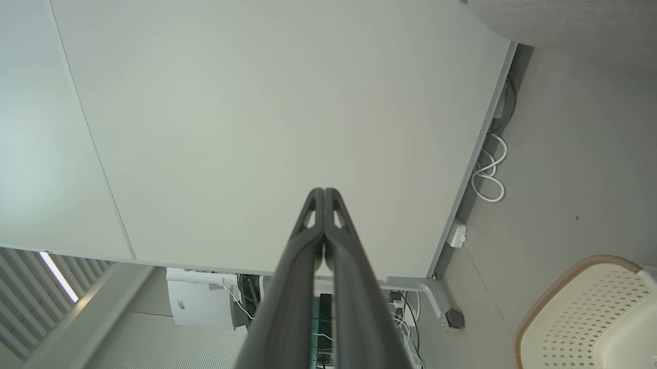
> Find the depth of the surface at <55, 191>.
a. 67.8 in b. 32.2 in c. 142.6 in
b
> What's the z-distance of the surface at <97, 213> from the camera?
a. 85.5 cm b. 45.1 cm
a
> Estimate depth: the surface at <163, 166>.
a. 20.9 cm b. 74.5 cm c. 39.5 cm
b
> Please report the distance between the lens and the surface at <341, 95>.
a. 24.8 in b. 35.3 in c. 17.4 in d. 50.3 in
a
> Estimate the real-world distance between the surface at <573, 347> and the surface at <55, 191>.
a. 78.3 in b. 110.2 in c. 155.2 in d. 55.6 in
d
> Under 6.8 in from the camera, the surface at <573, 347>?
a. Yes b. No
b
